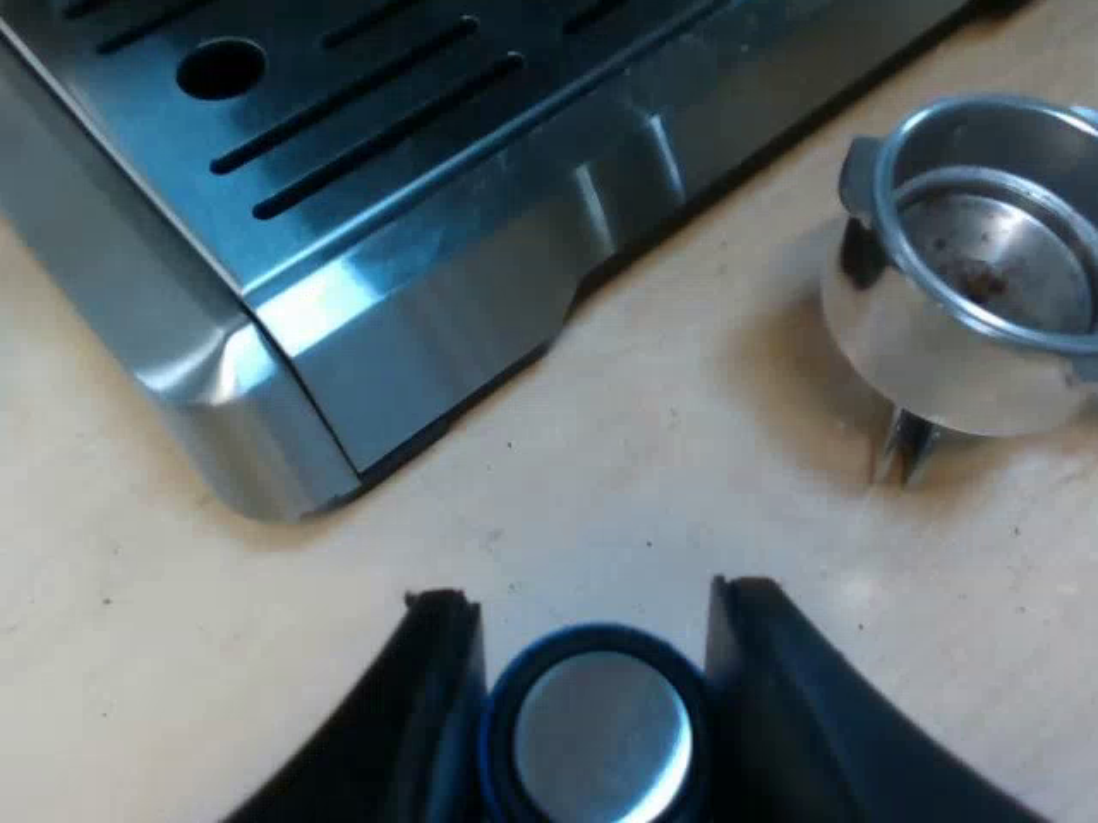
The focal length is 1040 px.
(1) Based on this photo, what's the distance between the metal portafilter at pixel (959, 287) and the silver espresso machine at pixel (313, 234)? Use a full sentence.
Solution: Between the metal portafilter at pixel (959, 287) and the silver espresso machine at pixel (313, 234), the distance is 0.125 meters.
